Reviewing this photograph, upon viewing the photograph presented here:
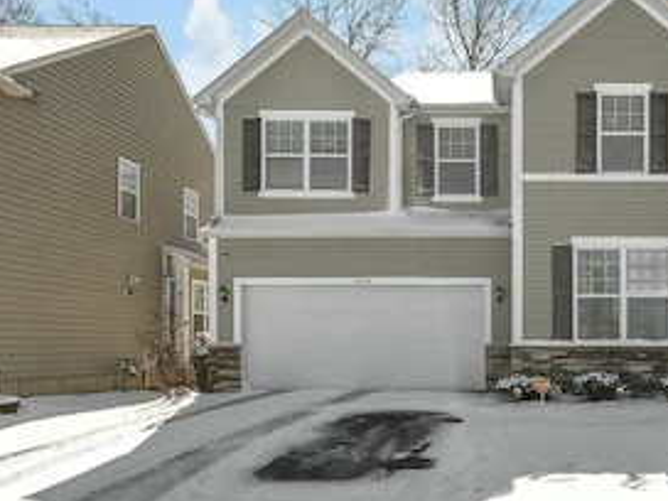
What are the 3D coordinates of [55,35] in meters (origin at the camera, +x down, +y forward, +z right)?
(-4.33, 23.10, -5.51)

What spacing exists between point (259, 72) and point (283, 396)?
19.1 ft

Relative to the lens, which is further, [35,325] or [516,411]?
[35,325]

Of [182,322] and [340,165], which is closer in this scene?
[340,165]

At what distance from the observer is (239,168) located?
20.2 metres

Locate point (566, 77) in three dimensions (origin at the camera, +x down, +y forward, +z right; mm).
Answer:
(-2908, 18238, 3884)

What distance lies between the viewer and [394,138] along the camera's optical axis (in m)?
19.6

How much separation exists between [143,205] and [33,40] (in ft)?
14.0

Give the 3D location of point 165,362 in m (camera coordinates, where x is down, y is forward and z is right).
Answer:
(2.09, 22.06, -3.12)

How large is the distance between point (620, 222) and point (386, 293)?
428 cm

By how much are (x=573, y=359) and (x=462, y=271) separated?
8.17 ft

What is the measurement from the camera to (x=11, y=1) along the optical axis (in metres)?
37.0

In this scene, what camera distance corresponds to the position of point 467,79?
22.1 metres

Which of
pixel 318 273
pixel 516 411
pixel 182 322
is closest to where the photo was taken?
pixel 516 411

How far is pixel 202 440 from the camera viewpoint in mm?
13289

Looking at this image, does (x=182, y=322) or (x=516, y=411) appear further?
(x=182, y=322)

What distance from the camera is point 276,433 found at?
1353 centimetres

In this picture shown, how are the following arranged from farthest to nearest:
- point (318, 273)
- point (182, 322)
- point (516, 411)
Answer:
point (182, 322), point (318, 273), point (516, 411)

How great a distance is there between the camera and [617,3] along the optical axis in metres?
18.1

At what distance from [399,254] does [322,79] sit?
11.3 feet

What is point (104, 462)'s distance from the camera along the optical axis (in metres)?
12.1

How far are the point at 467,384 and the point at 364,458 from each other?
7738 millimetres

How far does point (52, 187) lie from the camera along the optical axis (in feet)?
68.6
